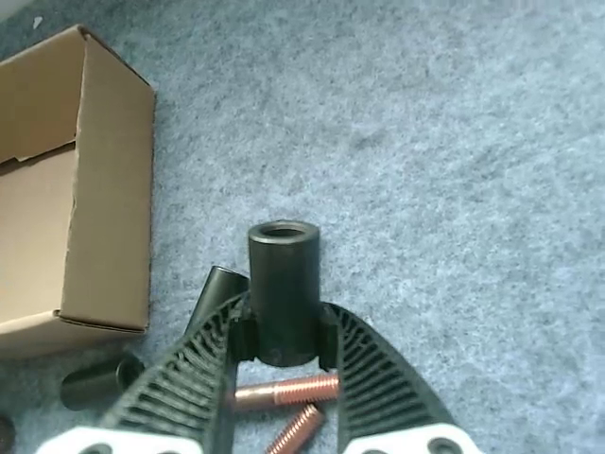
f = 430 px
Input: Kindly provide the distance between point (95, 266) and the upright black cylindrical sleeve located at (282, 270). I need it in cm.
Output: 11.6 centimeters.
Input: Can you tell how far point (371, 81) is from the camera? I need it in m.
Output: 0.211 meters.
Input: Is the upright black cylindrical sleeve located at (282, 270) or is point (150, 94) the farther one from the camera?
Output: Point (150, 94).
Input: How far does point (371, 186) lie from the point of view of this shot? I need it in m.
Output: 0.192 meters.
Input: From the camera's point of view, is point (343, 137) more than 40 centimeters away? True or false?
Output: False.
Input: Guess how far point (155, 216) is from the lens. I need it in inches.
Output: 9.1 inches.
